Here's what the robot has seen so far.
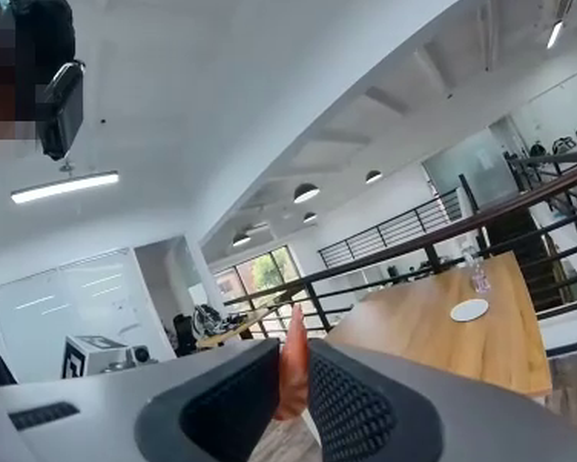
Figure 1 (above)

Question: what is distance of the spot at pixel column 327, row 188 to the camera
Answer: The distance from the camera to the spot at pixel column 327, row 188 is 7.74 metres.

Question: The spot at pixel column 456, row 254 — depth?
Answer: The z-distance from the camera to the spot at pixel column 456, row 254 is 5.41 metres.

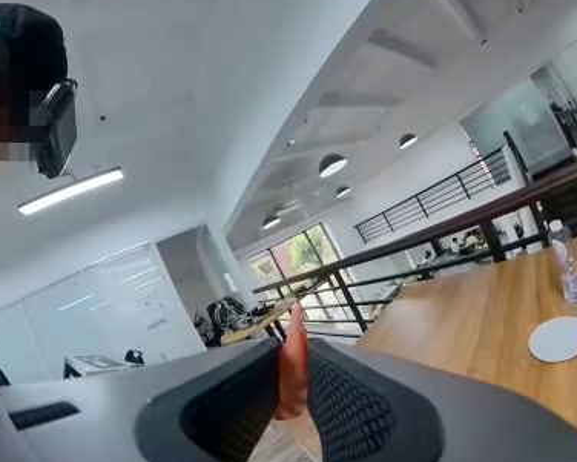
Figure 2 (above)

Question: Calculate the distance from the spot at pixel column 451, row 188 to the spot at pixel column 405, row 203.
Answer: The real-world distance between the spot at pixel column 451, row 188 and the spot at pixel column 405, row 203 is approximately 1.49 metres.

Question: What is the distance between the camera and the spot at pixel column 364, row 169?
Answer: The distance between the lens and the spot at pixel column 364, row 169 is 7.25 metres.

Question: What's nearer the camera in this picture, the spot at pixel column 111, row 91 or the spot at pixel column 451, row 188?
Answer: Of the spot at pixel column 111, row 91 and the spot at pixel column 451, row 188, the shallower in depth is the spot at pixel column 111, row 91.

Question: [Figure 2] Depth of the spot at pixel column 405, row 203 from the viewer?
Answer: Looking through the camera, the spot at pixel column 405, row 203 is about 6.55 metres away.

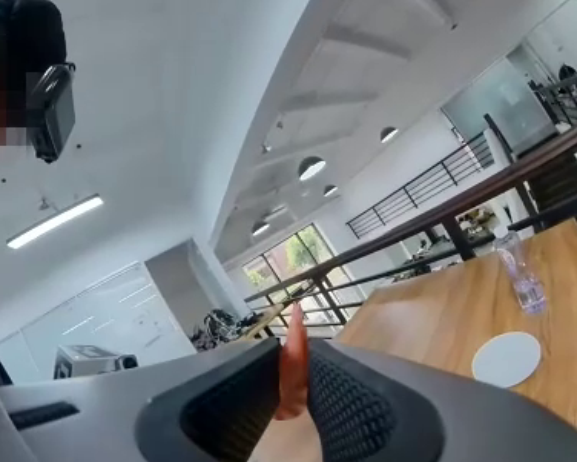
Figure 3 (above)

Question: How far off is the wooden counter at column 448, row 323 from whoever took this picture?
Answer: The distance between the camera and the wooden counter at column 448, row 323 comes out to 0.58 metres.

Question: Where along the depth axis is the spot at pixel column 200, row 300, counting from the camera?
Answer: From where the picture was taken, the spot at pixel column 200, row 300 is about 5.49 metres away.

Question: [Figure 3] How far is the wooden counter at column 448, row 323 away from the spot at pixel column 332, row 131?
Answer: The wooden counter at column 448, row 323 and the spot at pixel column 332, row 131 are 5.89 metres apart.

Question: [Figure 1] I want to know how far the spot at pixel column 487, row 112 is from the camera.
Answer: The distance from the camera to the spot at pixel column 487, row 112 is 4.33 metres.

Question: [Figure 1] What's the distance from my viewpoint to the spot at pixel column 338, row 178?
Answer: Looking through the camera, the spot at pixel column 338, row 178 is about 7.42 metres away.

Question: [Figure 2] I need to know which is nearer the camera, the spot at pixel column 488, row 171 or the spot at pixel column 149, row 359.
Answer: Weighing the spot at pixel column 488, row 171 against the spot at pixel column 149, row 359 for camera distance, the nearer is the spot at pixel column 149, row 359.

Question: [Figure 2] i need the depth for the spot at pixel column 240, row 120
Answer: From where the picture was taken, the spot at pixel column 240, row 120 is about 2.16 metres away.

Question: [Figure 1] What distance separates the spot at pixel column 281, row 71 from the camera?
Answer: The scene depth at the spot at pixel column 281, row 71 is 1.79 metres.

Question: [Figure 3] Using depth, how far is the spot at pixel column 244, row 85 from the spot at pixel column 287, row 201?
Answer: The spot at pixel column 244, row 85 and the spot at pixel column 287, row 201 sit about 5.43 metres from each other.

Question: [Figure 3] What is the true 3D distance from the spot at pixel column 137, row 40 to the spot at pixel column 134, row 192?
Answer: The 3D distance between the spot at pixel column 137, row 40 and the spot at pixel column 134, row 192 comes to 2.23 metres.

